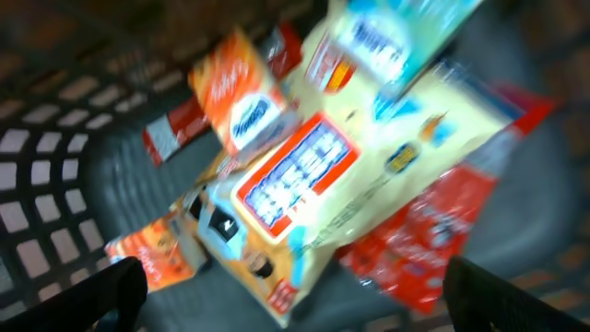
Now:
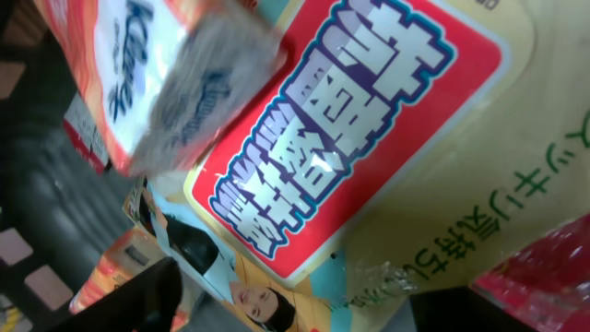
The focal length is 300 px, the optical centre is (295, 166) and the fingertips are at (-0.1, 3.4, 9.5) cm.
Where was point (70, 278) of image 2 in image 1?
[102, 235]
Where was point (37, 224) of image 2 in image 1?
[92, 192]
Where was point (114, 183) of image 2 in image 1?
[162, 174]
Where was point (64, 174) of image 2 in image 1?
[126, 163]
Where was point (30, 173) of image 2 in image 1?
[102, 159]
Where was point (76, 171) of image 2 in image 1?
[135, 162]
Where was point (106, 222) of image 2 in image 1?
[144, 199]
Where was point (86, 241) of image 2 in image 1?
[121, 211]
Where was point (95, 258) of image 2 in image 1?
[123, 225]
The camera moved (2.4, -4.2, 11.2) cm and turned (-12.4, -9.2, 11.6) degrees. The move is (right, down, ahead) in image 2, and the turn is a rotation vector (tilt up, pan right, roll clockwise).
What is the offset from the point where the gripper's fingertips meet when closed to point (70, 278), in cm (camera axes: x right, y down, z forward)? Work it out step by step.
In image 1: (102, 235)
Lens distortion: small
With the camera's turn undone = (102, 235) rotated by (12.4, 9.2, -11.6) degrees = (179, 195)
Parallax in x = 179 - 70 = 109 px
Pixels from centre = 179 - 295 = -116 px
Depth = (focal length * move right - pixels from centre * move ahead) / parallax = (300 * 2.4 - (-116) * 11.2) / 109 = (720 - (-1299.2)) / 109 = 2019.2 / 109 = 18.5 cm
Right of the camera: about -14.1 cm
Down from the camera: about 7.0 cm
Offset = (right, down, depth) - fingertips = (-14.1, 7.0, 18.5) - (-0.1, 3.4, 9.5) = (-14.0, 3.6, 9.0) cm
If I closed now, would that point be between the fingertips? no
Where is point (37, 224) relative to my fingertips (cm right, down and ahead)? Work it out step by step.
In image 1: (92, 192)
Lens distortion: small
With the camera's turn undone = (92, 192) rotated by (12.4, 9.2, -11.6) degrees = (159, 160)
Parallax in x = 159 - 37 = 122 px
Pixels from centre = 159 - 295 = -136 px
Depth = (focal length * move right - pixels from centre * move ahead) / parallax = (300 * 2.4 - (-136) * 11.2) / 122 = (720 - (-1523.2)) / 122 = 2243.2 / 122 = 18.4 cm
Right of the camera: about -16.1 cm
Down from the camera: about 3.6 cm
Offset = (right, down, depth) - fingertips = (-16.1, 3.6, 18.4) - (-0.1, 3.4, 9.5) = (-16.0, 0.2, 8.9) cm
If I closed now, would that point be between the fingertips? no
